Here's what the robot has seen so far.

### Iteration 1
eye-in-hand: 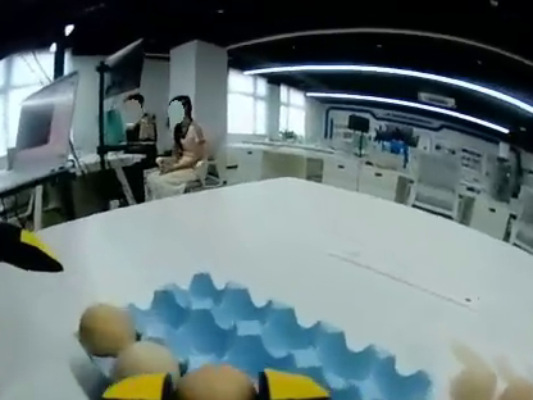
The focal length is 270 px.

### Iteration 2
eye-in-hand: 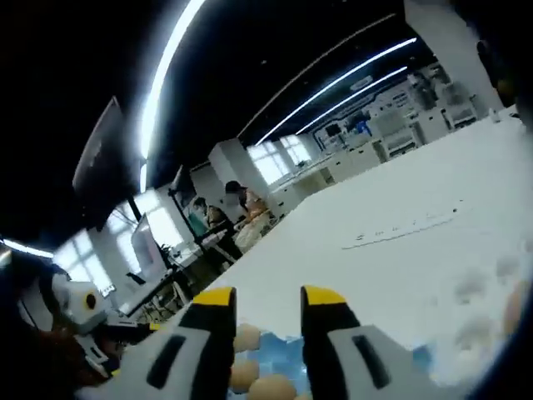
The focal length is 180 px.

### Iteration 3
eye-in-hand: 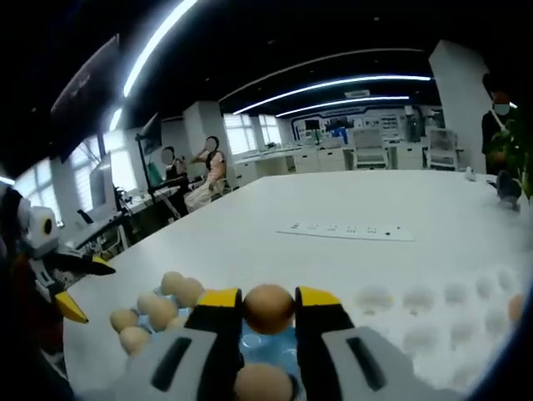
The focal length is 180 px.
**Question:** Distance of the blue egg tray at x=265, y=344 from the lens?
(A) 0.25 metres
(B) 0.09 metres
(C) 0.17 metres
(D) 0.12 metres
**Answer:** D

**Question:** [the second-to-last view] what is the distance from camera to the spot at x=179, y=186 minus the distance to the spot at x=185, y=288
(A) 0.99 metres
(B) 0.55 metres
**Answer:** A

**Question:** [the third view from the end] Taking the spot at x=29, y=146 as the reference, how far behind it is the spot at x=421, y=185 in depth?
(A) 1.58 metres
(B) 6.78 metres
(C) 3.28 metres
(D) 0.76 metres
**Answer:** A

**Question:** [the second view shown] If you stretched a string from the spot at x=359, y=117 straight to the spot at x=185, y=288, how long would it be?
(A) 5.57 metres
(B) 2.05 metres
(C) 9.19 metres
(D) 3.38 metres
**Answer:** A

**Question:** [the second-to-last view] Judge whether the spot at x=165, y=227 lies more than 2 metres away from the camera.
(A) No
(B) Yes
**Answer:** B

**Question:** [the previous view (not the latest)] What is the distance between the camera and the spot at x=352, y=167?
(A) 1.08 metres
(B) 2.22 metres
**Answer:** B

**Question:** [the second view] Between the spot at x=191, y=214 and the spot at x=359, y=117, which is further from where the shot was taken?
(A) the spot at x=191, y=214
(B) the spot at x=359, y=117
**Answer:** B

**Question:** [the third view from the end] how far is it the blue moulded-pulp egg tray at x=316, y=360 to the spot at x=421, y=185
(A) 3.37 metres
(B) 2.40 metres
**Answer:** B

